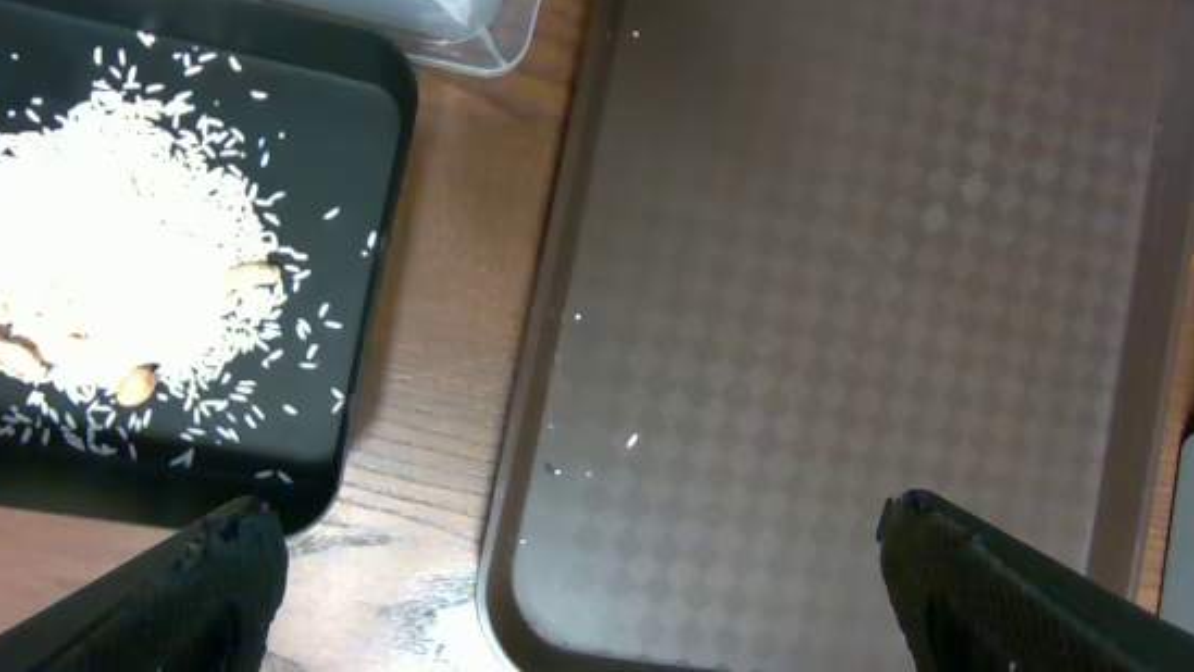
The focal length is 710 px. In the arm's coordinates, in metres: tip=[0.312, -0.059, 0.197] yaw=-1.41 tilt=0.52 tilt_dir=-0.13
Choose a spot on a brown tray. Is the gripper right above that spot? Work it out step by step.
Brown tray: at (873, 225)
Going straight down, the gripper lands at: (493, 381)
Offset right in the picture: about 0.172 m
Offset up in the picture: about 0.071 m
Picture right, in the arm's axes = (cos(yaw), sin(yaw)) = (cos(-1.41), sin(-1.41)) = (0.160, -0.987)
Picture up, in the arm's axes = (-sin(yaw), cos(yaw)) = (0.987, 0.160)
Move = offset right * picture right + offset up * picture up = 0.172 * (0.160, -0.987) + 0.071 * (0.987, 0.160) = (0.098, -0.158) m
Target = tip + move = (0.312, -0.059) + (0.098, -0.158) = (0.410, -0.217) m
Distance to move = sqrt(0.098^2 + (-0.158)^2) = 0.186 m
Lined up (within 0.02 m)? 0.186 >= 0.02, so no
